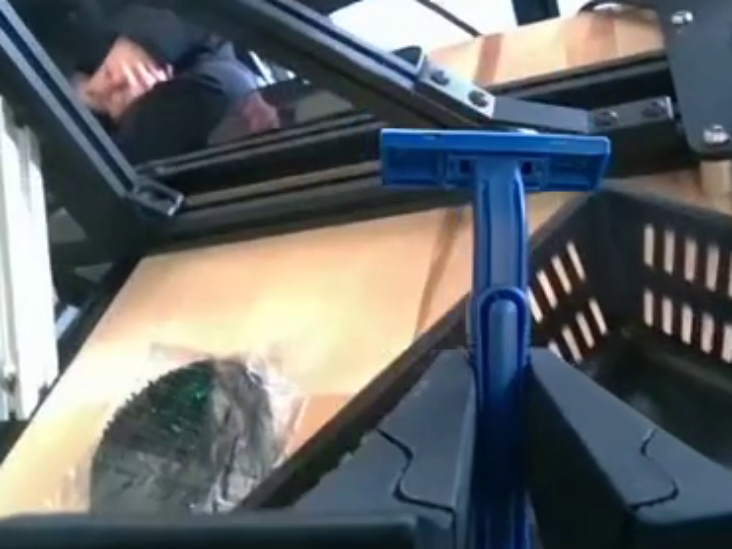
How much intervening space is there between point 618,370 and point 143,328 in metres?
0.225

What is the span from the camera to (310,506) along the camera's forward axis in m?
0.060

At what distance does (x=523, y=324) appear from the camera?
0.317ft

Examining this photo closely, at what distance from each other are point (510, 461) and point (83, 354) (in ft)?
0.918

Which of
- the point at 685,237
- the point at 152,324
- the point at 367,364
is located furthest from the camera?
the point at 152,324

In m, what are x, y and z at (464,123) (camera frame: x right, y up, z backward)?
(0.040, 0.061, -0.255)

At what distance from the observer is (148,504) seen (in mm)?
230

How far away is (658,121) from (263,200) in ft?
0.634

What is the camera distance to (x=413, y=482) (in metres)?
0.063

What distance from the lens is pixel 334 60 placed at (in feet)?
0.803

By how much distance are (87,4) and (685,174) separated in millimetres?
1118

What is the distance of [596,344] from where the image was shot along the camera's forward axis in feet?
0.636

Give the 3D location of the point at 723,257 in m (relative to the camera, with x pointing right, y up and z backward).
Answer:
(0.092, 0.004, -0.156)

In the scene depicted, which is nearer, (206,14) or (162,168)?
(206,14)

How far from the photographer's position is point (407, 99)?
25.1cm

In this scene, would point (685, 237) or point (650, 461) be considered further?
point (685, 237)

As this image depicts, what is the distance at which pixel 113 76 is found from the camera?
1086mm

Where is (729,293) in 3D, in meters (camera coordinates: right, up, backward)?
(0.096, -0.005, -0.159)

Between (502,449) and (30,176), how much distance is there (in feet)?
0.997

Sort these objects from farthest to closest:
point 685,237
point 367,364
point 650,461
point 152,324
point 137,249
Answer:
point 137,249, point 152,324, point 367,364, point 685,237, point 650,461

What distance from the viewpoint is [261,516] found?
0.123 ft

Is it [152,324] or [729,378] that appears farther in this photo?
[152,324]

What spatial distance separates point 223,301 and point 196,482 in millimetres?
102
